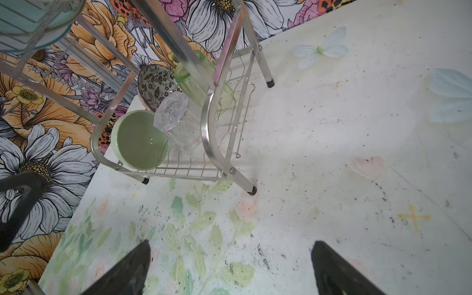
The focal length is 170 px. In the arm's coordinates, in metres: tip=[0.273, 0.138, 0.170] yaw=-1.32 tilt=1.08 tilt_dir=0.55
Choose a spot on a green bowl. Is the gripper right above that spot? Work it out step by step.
Green bowl: at (140, 146)
Spot straight below the gripper: (290, 255)
Gap right in the image: about -0.242 m
Gap up in the image: about 0.183 m
Image right, in the arm's axes = (cos(yaw), sin(yaw)) = (cos(-1.32), sin(-1.32)) = (0.248, -0.969)
Image up, in the arm's axes = (-sin(yaw), cos(yaw)) = (0.969, 0.248)
Move = gap right * image right + gap up * image up = -0.242 * (0.248, -0.969) + 0.183 * (0.969, 0.248) = (0.117, 0.280) m
Target = tip + move = (0.273, 0.138) + (0.117, 0.280) = (0.390, 0.418) m
Length of the move = sqrt(0.117^2 + 0.280^2) = 0.303 m
Lined up (within 0.02 m)? 0.303 >= 0.02, so no
